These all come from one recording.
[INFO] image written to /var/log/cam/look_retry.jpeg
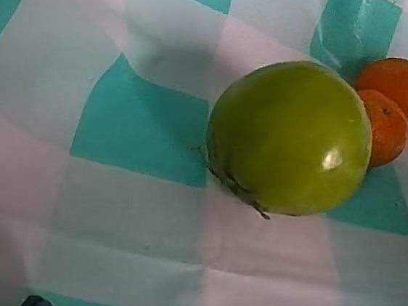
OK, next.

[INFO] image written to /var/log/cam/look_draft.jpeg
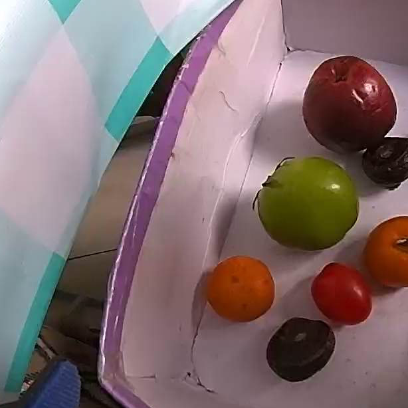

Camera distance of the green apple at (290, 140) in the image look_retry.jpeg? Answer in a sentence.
The distance between the lens and the green apple at (290, 140) in the image look_retry.jpeg is 5.8 inches.
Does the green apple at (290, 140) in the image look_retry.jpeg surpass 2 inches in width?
Yes.
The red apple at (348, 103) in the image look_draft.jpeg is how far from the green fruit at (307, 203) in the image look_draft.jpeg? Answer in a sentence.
The distance of the green fruit at (307, 203) in the image look_draft.jpeg from the red apple at (348, 103) in the image look_draft.jpeg is about 2.9 inches.
